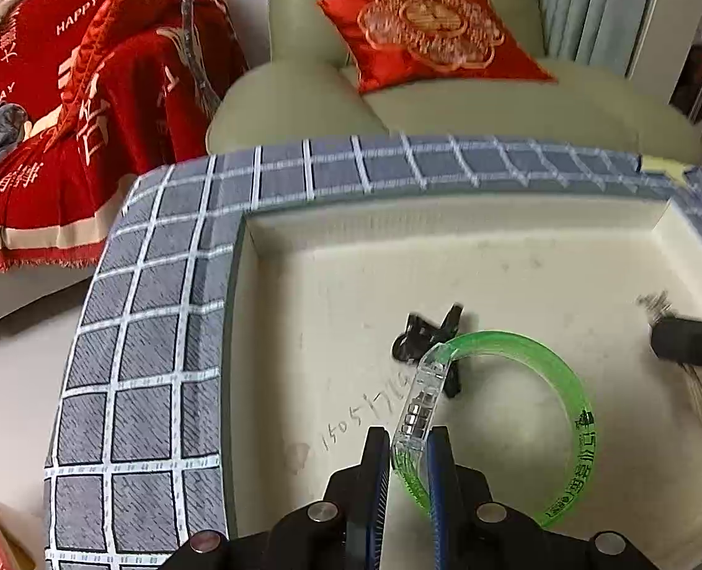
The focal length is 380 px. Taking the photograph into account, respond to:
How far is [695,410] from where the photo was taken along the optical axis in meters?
0.132

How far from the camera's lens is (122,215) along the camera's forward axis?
267 mm

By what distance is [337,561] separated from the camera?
6.1 cm

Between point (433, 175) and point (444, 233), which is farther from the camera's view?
point (433, 175)

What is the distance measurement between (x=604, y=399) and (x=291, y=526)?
152 millimetres

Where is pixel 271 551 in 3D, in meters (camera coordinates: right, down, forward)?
(-0.017, 0.049, 0.059)

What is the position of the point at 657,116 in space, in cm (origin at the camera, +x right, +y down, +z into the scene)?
(61.7, -39.4, 56.2)

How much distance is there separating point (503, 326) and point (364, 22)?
2.552 ft

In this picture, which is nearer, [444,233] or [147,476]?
[147,476]

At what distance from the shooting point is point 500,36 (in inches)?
26.39

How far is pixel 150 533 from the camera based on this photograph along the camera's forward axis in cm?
12.3

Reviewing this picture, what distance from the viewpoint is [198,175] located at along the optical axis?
28.4 cm

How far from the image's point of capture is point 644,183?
0.275 metres

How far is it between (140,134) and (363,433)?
26.66 inches

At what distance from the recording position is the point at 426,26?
647 mm

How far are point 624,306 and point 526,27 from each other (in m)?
1.098

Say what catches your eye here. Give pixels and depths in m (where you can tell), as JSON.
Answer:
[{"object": "clear green bangle", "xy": [582, 412]}, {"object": "shallow cream tray", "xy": [696, 264], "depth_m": 0.184}, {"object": "black clip", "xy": [426, 329], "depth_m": 0.162}, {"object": "blue checked cloth", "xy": [144, 351], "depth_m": 0.181}]

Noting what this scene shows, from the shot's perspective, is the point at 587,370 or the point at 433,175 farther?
the point at 433,175
